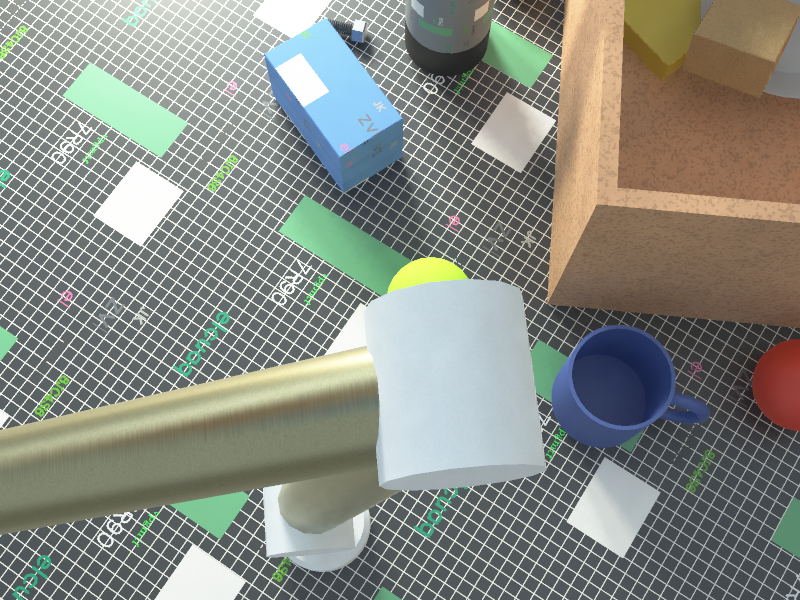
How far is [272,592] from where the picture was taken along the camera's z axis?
0.784 m

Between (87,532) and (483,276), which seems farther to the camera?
(483,276)

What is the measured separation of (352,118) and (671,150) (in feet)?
0.938

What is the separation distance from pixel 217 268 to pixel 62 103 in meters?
0.213

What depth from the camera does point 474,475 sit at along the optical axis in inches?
13.09

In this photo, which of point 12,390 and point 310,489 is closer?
point 310,489

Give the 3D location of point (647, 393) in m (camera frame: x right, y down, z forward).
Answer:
(0.200, 0.075, 0.820)

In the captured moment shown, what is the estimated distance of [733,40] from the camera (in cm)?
81.3

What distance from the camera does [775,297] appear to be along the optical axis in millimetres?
780

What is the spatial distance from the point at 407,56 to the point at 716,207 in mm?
376

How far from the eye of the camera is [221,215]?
875mm

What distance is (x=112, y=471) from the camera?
375 mm

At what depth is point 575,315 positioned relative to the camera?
2.789 feet

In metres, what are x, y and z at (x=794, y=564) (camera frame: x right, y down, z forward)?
(0.308, 0.206, 0.792)

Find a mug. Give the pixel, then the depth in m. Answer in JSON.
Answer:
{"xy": [619, 388], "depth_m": 0.828}

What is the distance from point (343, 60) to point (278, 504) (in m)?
0.387

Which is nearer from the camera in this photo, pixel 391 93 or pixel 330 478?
pixel 330 478

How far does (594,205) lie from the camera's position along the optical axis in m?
0.651
